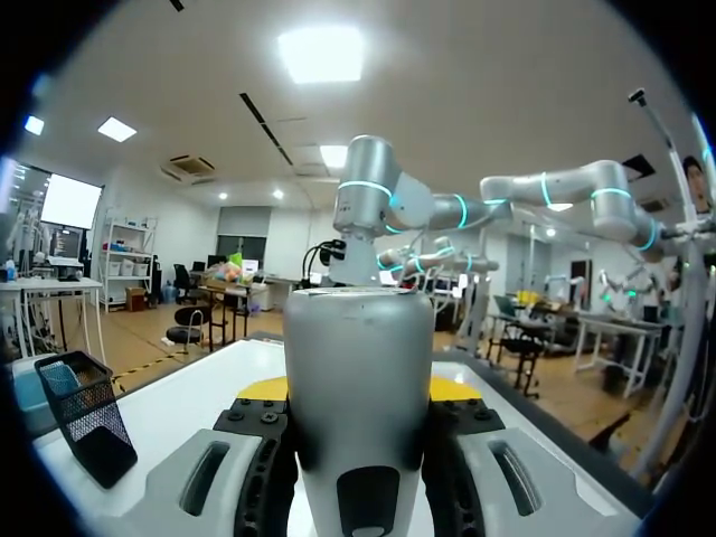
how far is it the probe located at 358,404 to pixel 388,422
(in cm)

1.2 cm

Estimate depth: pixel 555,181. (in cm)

42.3 cm

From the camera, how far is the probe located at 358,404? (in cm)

6.4 cm

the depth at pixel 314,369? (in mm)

67 mm

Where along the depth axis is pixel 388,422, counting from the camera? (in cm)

6.5 cm

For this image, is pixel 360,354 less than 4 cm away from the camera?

No

